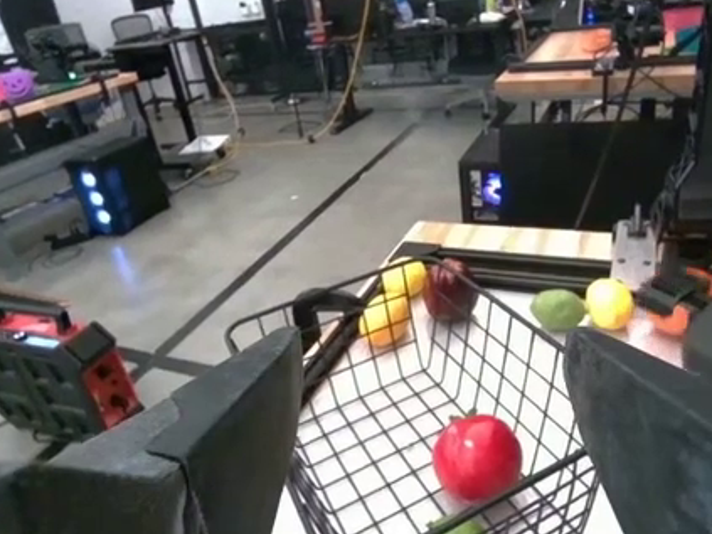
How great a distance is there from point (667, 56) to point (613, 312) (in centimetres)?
152.9

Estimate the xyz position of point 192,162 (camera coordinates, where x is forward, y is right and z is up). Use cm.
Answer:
(435.9, -128.5, 82.6)

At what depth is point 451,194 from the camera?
3286 mm

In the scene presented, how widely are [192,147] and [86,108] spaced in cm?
100.9

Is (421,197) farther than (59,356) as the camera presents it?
Yes

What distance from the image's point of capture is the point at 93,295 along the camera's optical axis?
2.81 m

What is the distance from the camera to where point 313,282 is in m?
2.59

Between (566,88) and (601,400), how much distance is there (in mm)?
1932

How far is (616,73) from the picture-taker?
1723 millimetres

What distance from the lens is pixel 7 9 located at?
3.83 m

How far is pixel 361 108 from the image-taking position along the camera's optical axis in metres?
5.43

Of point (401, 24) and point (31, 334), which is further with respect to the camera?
point (401, 24)

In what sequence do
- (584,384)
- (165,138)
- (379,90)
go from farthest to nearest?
1. (379,90)
2. (165,138)
3. (584,384)

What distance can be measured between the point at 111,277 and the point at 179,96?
7.696 ft

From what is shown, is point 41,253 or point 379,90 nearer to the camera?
point 41,253

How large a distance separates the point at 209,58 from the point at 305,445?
5664 mm

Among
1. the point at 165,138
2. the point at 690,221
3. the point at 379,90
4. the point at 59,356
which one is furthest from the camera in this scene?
the point at 379,90

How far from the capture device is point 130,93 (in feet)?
12.00

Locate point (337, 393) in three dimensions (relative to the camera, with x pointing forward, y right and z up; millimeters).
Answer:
(584, -19, -134)

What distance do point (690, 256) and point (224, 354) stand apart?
6.103 ft

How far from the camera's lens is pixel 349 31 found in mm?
4567

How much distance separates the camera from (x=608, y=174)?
1669 mm

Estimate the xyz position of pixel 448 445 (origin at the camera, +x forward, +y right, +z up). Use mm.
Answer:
(422, 72, -139)
